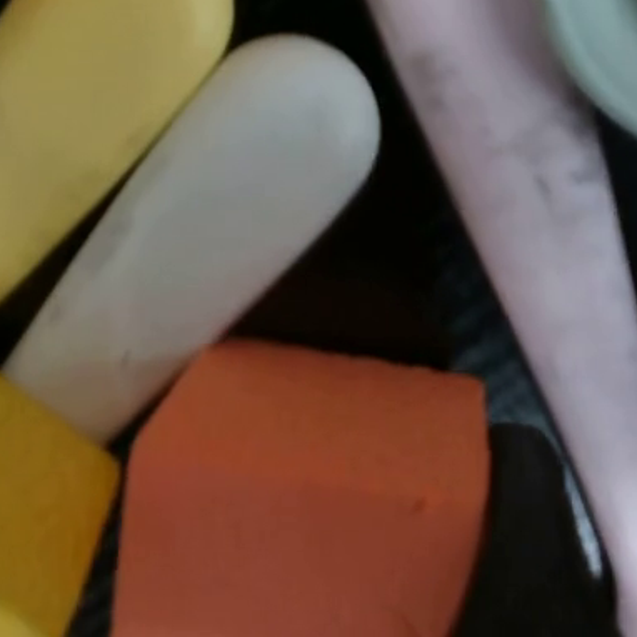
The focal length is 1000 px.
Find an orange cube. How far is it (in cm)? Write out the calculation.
Location: (307, 494)
Opposite edges: (127, 489), (487, 489)
Apparent size = 487 − 127 = 360 px
Physical size ≈ 3.6 cm
Distance = focal length × physical size / apparent size = 1000 × 3.6 / 360 = 10.0 cm
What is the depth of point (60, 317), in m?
0.119
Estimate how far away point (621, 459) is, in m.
0.128
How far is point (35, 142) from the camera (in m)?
0.114
